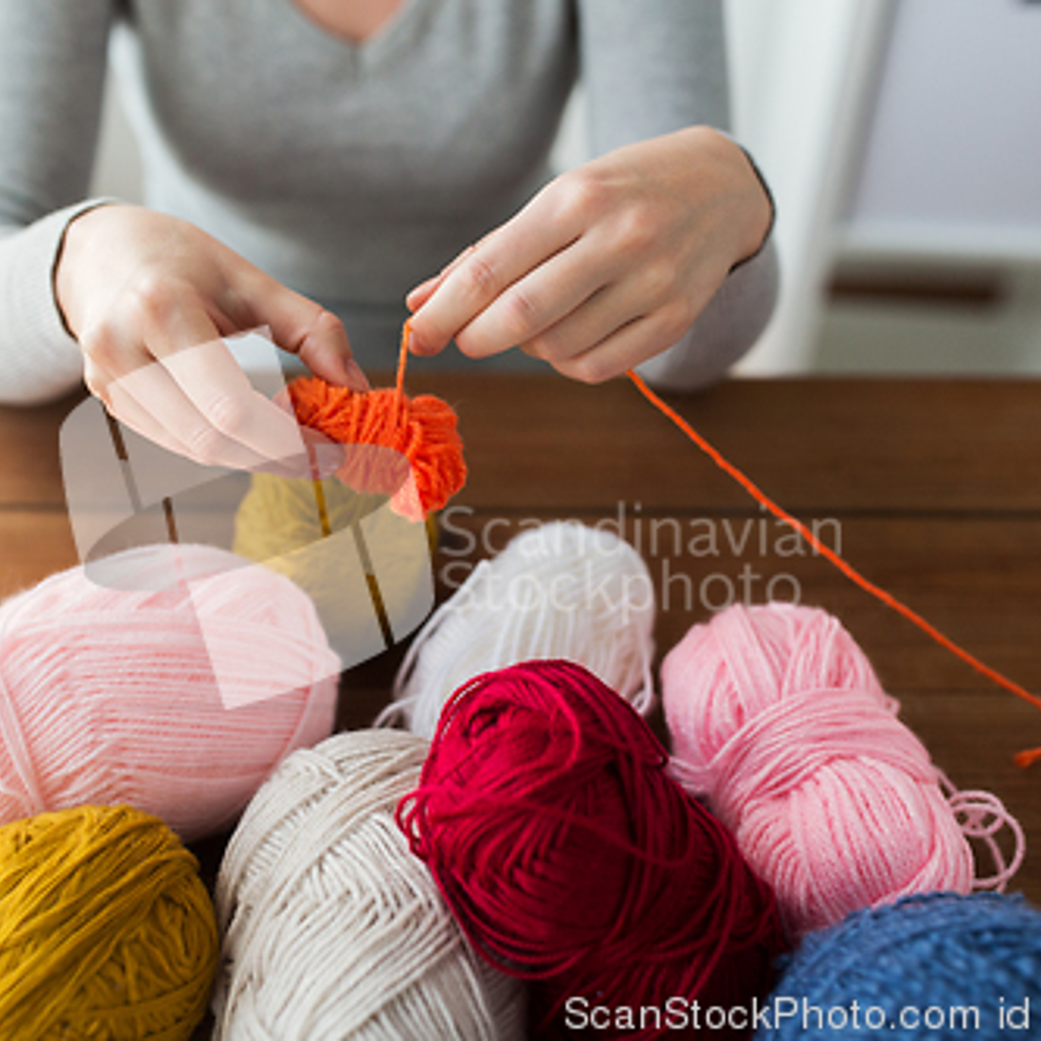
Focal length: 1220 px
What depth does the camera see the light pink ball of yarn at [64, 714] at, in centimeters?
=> 43.4 centimeters
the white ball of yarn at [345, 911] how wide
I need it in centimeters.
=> 9.7 centimeters
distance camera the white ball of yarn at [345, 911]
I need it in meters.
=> 0.393 meters
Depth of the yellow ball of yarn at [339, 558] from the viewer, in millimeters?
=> 489 millimeters
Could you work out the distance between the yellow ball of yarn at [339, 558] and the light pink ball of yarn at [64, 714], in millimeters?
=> 121 millimeters
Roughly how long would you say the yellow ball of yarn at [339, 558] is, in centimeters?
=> 8.8 centimeters
